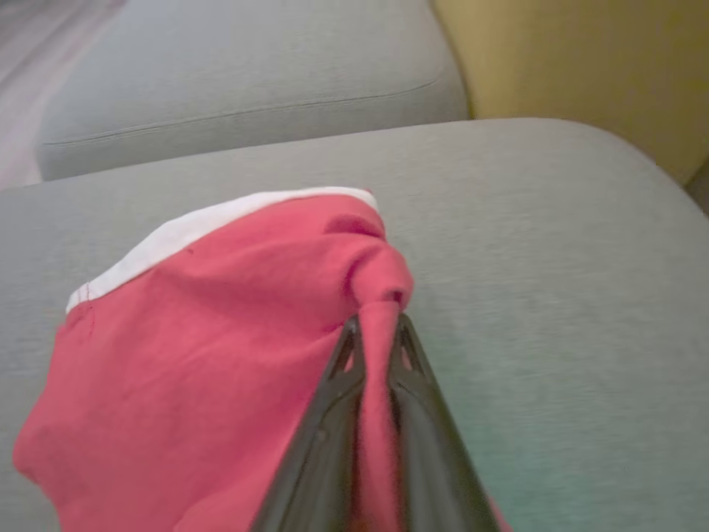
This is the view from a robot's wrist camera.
- deeper of the point at (532, 41) and the point at (595, 349): The point at (532, 41).
- the point at (575, 195) depth: 0.251m.
- farther target (the point at (10, 465), the point at (216, 356)): The point at (10, 465).
- real distance the point at (602, 449) to the point at (532, 41): 0.373m.
